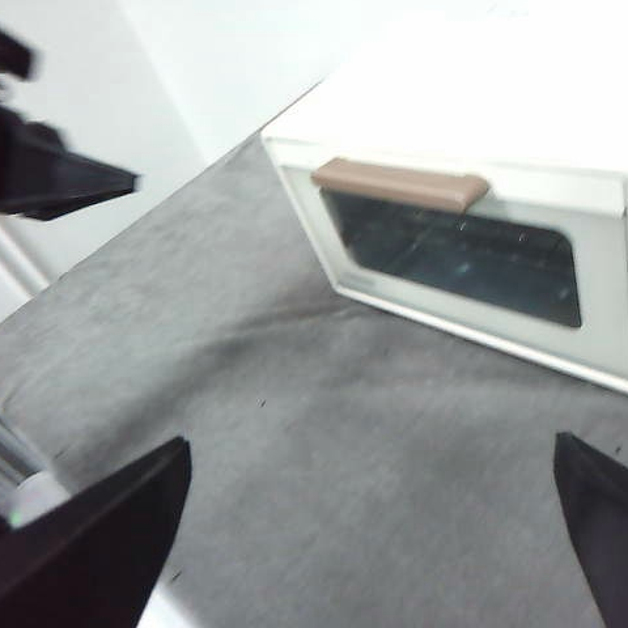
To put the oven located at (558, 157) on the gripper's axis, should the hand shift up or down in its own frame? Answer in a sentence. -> You'd move up.
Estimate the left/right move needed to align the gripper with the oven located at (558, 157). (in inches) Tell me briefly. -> Roughly 3.9 in right.
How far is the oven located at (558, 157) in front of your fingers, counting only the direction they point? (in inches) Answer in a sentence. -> That'd be 8.7 in.
